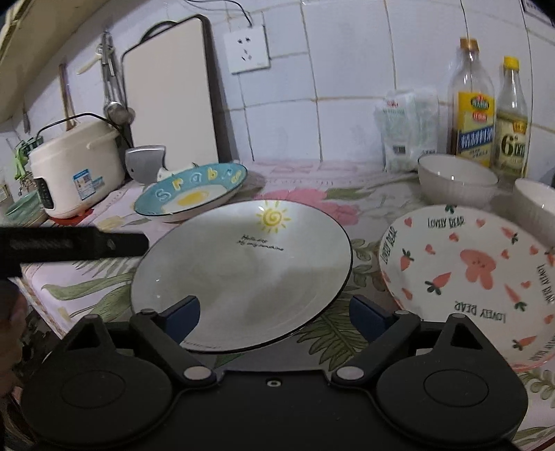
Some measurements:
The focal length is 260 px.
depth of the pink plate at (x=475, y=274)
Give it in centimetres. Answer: 18.6 centimetres
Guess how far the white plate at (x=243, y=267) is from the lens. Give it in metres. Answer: 0.263 metres
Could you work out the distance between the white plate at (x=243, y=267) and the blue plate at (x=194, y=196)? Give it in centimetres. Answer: 22.5 centimetres
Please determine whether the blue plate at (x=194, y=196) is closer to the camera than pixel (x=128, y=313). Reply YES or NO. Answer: NO
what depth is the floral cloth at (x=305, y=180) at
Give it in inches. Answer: 16.8 inches
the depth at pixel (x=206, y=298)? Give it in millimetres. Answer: 233 millimetres
